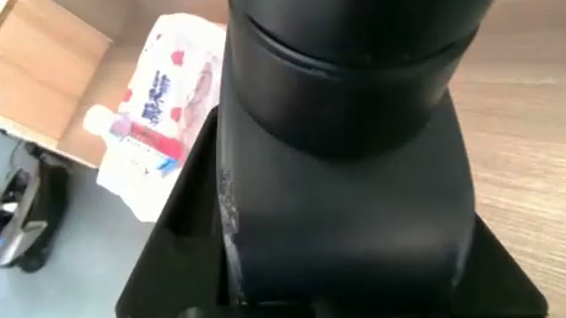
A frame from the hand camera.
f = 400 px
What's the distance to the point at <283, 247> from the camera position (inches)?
I'd say 2.5 in.
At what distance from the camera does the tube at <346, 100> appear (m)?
About 0.057 m from the camera.
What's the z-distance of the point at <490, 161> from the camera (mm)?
The point at <490, 161> sits about 427 mm away.
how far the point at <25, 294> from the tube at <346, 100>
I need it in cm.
It's about 256.0 cm.
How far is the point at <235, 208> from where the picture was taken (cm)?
About 6.4 cm.
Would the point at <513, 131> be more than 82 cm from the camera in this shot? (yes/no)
no
